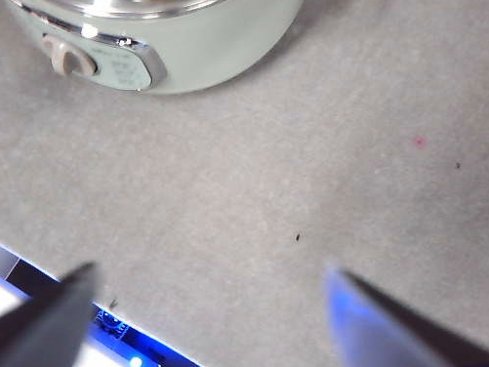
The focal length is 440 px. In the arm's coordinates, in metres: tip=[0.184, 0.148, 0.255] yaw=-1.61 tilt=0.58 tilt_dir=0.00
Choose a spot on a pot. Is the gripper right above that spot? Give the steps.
Pot: at (177, 28)
Where the gripper would land: (225, 284)
Gap right in the image ≈ -0.031 m
Gap up in the image ≈ 0.153 m
Image right, in the arm's axes = (cos(yaw), sin(yaw)) = (cos(-1.61), sin(-1.61)) = (-0.039, -0.999)
Image up, in the arm's axes = (-sin(yaw), cos(yaw)) = (0.999, -0.039)
Move = gap right × image right + gap up × image up = -0.031 × (-0.039, -0.999) + 0.153 × (0.999, -0.039) = (0.154, 0.025) m
Target = tip + move = (0.184, 0.148) + (0.154, 0.025) = (0.338, 0.173) m
Length of the move = √(0.154² + 0.025²) = 0.156 m
Lined up (within 0.02 m)? 0.156 ≥ 0.02, so no
